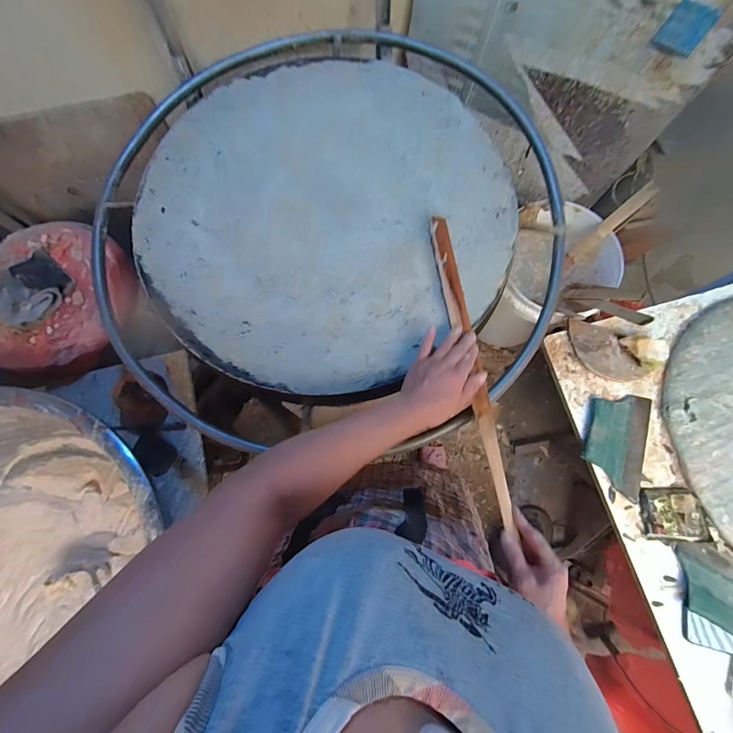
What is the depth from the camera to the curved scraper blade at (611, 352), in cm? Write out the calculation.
Edge pixels: (569, 318), (630, 381)
True size across the line of sight: about 18.1 cm
Size in the image = sqrt((630 - 569)^2 + (381 - 318)^2) = 88 px
Focal length: about 340 px
Distance from the camera = focal length * true size / size in the image = 340 * 18.1 / 88 = 69.9 cm
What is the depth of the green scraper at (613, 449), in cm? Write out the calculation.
Edge pixels: (644, 397), (630, 502)
True size across the line of sight: about 20.7 cm
Size in the image = sqrt((644 - 630)^2 + (502 - 397)^2) = 106 px
Distance from the camera = focal length * true size / size in the image = 340 * 20.7 / 106 = 66.4 cm
